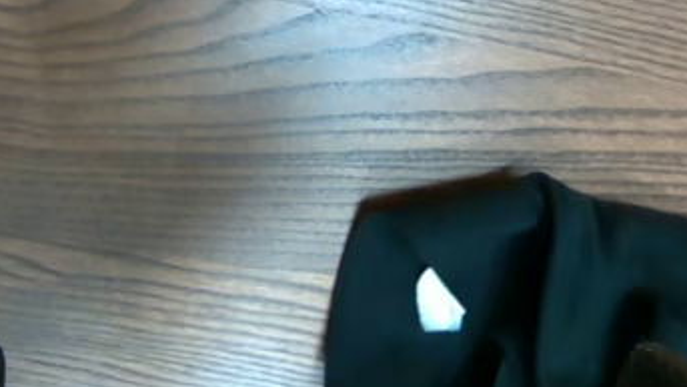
I wonder if the surface at column 617, row 175 is further away from the camera than the surface at column 139, row 113. (yes/no)
Answer: Yes
I wonder if the surface at column 163, row 63 is further away from the camera than the surface at column 653, row 81. (yes/no)
Answer: No
Compute the norm of the vector from the surface at column 617, row 175 to the surface at column 241, row 35.
Answer: 8 inches
How far apart, point to point, are the surface at column 669, row 51 and the surface at column 101, row 267?
Answer: 11 inches
How far apart are the surface at column 139, row 113 and the surface at column 653, row 81 in real space, point to point?
Answer: 10 inches
How far into the scene is the surface at column 669, row 51, counting from the camera?
Answer: 12 inches
